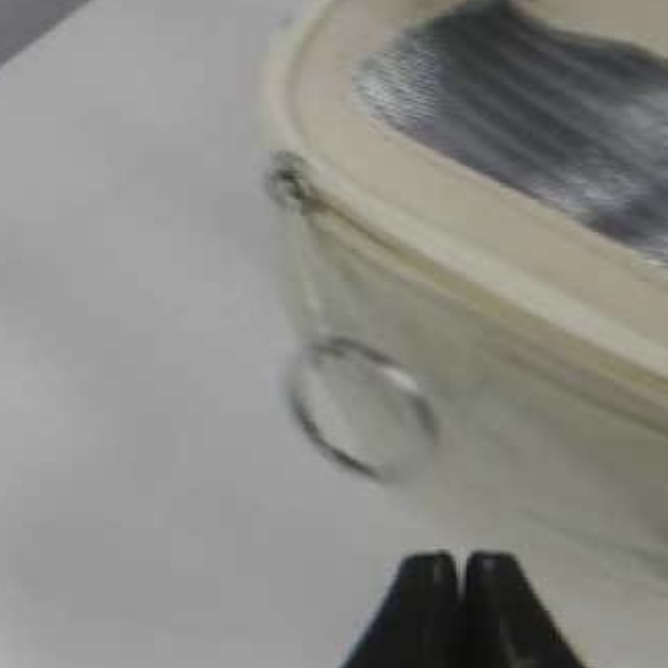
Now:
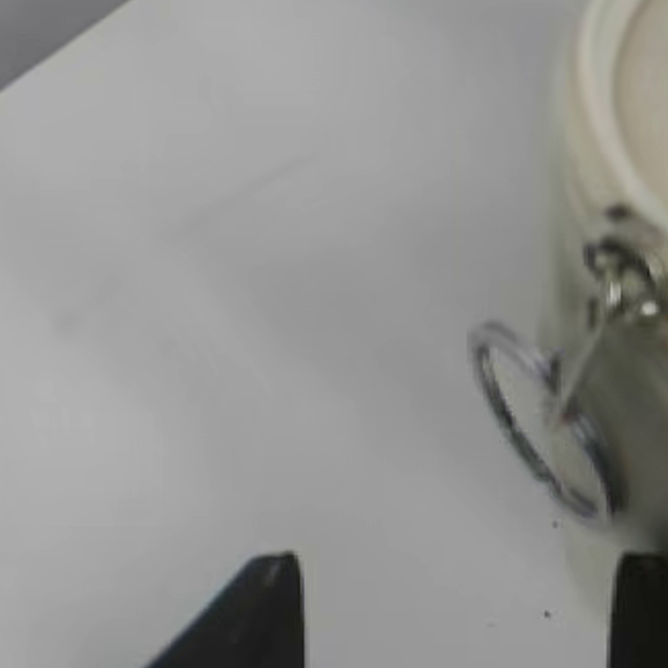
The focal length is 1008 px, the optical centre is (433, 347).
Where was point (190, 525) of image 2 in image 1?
[104, 445]
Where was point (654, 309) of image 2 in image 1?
[300, 202]
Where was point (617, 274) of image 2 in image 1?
[276, 184]
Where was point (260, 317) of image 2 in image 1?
[157, 291]
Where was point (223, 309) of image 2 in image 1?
[128, 286]
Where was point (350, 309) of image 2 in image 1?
[227, 280]
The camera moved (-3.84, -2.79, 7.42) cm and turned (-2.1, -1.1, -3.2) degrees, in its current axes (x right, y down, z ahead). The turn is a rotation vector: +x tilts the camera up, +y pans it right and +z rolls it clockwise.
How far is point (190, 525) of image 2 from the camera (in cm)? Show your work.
In image 1: (104, 445)
Lens distortion: small
Without the rotation = (104, 445) rotated by (2.1, 1.1, 3.2) degrees = (122, 390)
Parallax in y = 390 - 525 = -135 px
Pixels from centre = 390 - 347 = 43 px
Depth = (focal length * move down - pixels from centre * move ahead) / parallax = (1008 * (-2.79) - 43 * 7.42) / (-135) = (-2812.32 - 319.06) / (-135) = -3131.38 / (-135) = 23.2 cm
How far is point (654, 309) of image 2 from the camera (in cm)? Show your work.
In image 1: (300, 202)
Lens distortion: small
Without the rotation = (300, 202) rotated by (2.1, 1.1, 3.2) degrees = (328, 158)
Parallax in x = 328 - 654 = -326 px
Pixels from centre = 328 - 433 = -105 px
Depth = (focal length * move right - pixels from centre * move ahead) / parallax = (1008 * (-3.84) - (-105) * 7.42) / (-326) = (-3870.72 - (-779.1)) / (-326) = -3091.62 / (-326) = 9.5 cm
